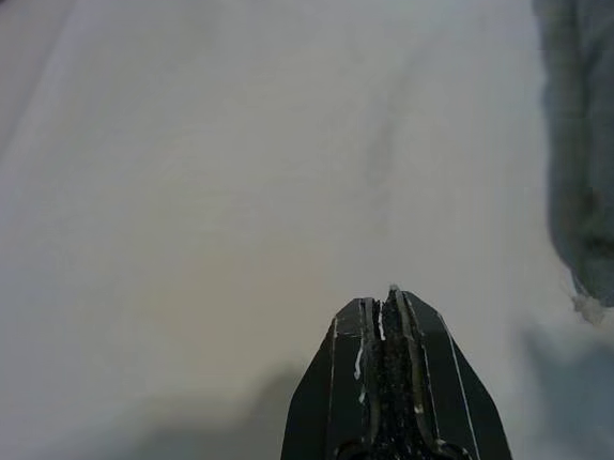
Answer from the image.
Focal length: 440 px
> Find the distance between the spot at pixel (x=28, y=133) and the camera. Give it in cm. Round it. Answer in JSON.
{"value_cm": 33}
> Would you say the spot at pixel (x=576, y=169) is behind the spot at pixel (x=263, y=111), depth-wise, from the camera's view? Answer in JSON.
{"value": false}
> Check whether the distance from the camera to the spot at pixel (x=124, y=251) is below 14 centimetres. Answer in JSON.
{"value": false}
